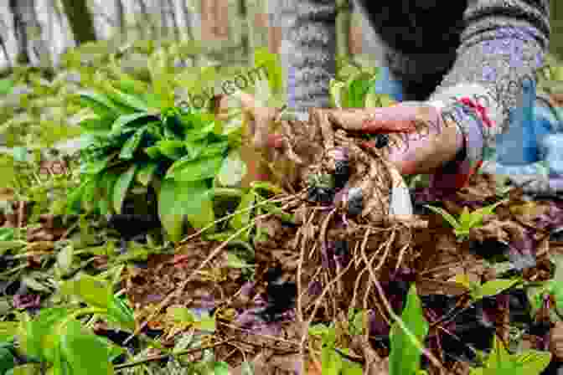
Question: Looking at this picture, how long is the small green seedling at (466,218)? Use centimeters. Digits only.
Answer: 10

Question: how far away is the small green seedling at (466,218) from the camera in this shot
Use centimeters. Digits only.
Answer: 89

